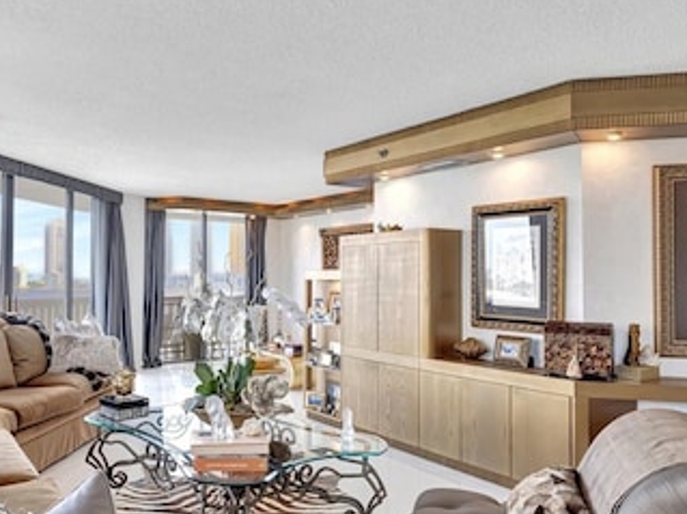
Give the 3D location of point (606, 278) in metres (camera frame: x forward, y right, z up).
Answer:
(3.90, 1.57, -0.15)

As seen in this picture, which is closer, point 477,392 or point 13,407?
point 13,407

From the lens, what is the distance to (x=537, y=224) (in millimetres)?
4163

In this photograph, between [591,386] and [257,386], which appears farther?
[591,386]

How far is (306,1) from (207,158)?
320 centimetres

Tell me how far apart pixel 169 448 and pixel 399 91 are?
246cm

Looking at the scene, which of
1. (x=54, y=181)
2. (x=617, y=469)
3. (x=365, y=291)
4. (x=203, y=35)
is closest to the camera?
(x=617, y=469)

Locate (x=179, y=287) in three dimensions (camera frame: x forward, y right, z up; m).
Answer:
(8.66, -2.52, -0.46)

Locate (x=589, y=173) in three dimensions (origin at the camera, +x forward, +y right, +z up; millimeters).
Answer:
(3947, 1467, 501)

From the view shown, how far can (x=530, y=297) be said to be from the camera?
419 centimetres

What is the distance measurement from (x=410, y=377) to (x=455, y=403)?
1.40 ft

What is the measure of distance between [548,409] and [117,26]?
10.4 feet

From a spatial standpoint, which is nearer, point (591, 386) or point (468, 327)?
point (591, 386)

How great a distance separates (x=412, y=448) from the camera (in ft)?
14.7

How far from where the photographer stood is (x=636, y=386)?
3.62 m

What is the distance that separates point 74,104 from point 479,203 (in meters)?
2.92

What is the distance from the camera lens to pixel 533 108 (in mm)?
3803

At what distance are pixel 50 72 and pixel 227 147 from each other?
2015mm

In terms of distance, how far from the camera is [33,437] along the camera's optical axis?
3.43 metres

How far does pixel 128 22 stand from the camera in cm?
257

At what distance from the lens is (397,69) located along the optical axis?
3.33 m

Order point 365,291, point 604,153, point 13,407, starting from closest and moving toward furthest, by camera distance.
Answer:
1. point 13,407
2. point 604,153
3. point 365,291

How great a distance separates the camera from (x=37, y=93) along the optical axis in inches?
138
